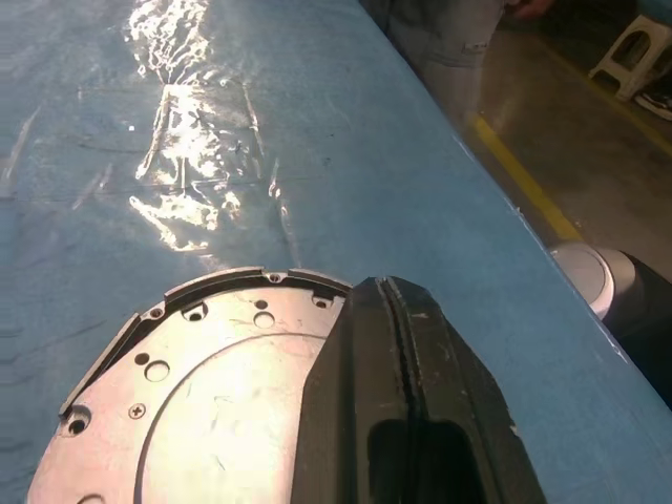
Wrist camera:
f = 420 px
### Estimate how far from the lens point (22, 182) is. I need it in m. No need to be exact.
0.16 m.

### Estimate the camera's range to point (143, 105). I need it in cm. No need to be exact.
21 cm.

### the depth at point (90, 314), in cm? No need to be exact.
14 cm.

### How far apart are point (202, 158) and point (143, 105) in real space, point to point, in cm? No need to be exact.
5 cm.

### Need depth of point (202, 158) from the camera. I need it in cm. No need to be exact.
20 cm.

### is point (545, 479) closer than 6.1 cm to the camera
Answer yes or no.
No.

